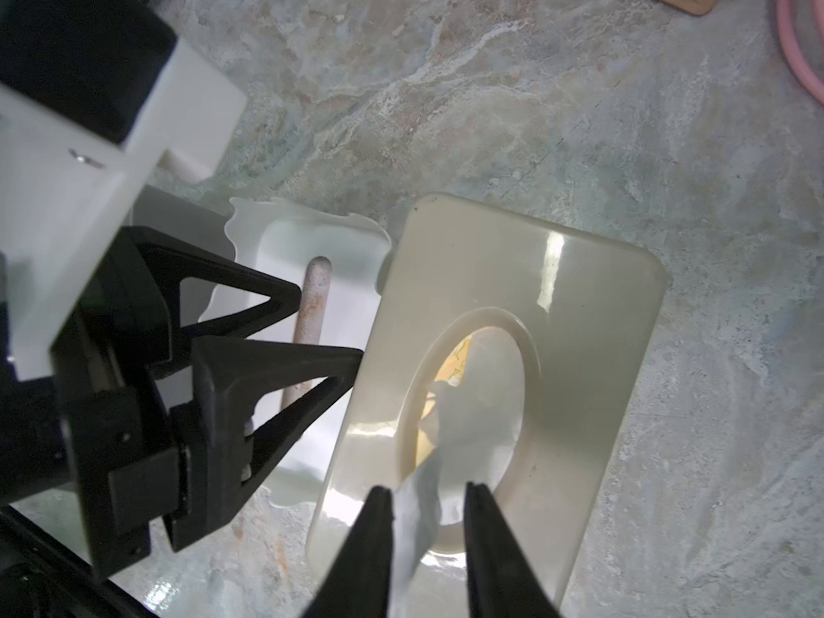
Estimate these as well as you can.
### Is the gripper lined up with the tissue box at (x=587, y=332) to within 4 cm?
no

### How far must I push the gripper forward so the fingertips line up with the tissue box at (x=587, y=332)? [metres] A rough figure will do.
0.06 m from the fingertips.

